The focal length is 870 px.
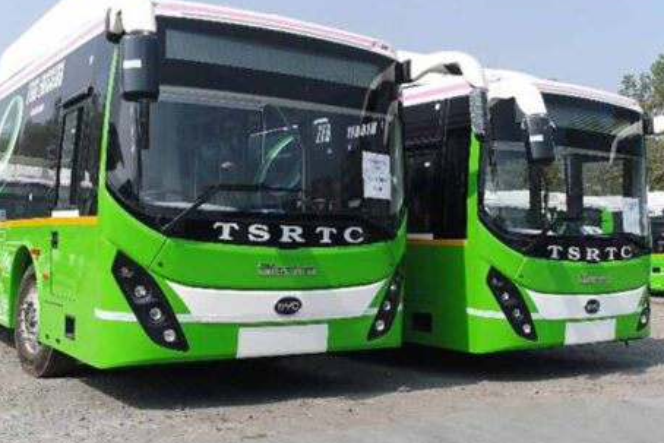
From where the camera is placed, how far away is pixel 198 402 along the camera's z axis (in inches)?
280

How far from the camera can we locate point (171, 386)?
306 inches

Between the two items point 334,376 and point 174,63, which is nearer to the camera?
point 174,63

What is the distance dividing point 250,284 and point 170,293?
635 millimetres

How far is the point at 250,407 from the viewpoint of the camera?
697 cm

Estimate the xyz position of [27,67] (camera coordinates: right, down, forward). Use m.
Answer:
(-3.23, -1.63, 9.26)

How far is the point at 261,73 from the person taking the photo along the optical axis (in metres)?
6.95

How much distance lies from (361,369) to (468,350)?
4.52 feet

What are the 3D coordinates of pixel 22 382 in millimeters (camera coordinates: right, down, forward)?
(-2786, 1449, 7909)

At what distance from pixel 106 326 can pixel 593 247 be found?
483 centimetres

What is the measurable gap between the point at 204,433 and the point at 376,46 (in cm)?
366

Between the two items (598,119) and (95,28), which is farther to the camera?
(598,119)

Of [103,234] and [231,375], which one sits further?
[231,375]

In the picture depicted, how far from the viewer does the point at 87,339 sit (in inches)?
262

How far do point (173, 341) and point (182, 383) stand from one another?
1.56m

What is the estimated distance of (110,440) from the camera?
5791mm

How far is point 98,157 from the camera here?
6573mm

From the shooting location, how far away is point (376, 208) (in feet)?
24.6

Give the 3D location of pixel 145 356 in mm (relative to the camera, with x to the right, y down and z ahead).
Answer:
(-1370, 989, 6439)

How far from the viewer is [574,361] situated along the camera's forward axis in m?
9.92

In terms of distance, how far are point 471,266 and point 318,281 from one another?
184 cm
